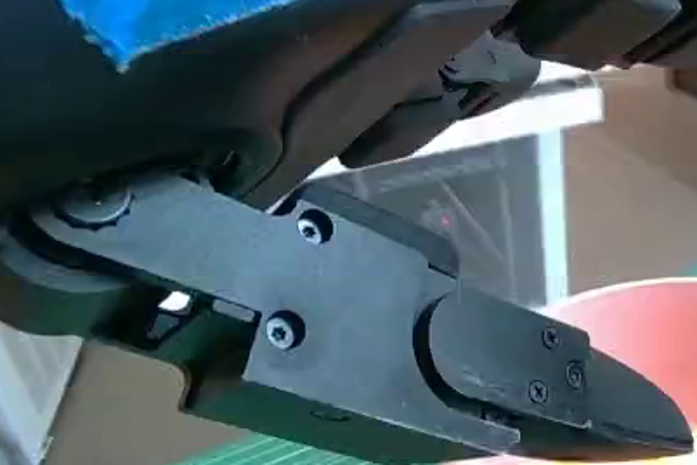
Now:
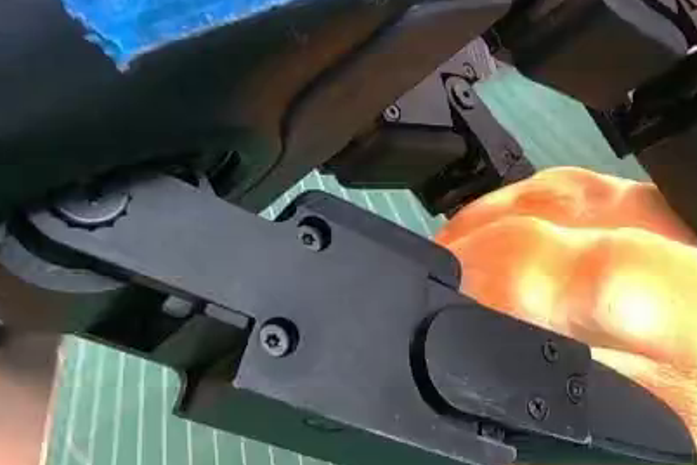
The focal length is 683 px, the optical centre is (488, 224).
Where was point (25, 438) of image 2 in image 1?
out of view
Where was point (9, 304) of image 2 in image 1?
on the gripper
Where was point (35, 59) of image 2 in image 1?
on the gripper
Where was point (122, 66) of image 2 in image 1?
on the gripper
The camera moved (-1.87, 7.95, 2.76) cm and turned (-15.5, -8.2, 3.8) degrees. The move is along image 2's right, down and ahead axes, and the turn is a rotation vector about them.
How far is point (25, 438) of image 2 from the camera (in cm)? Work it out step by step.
Match in image 1: out of view, so can't triangulate
Depth by eye ≈ 128.0 cm
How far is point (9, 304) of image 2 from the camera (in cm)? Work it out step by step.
Match in image 1: it moves with the camera, so can't triangulate
Depth by eye ≈ 6.3 cm
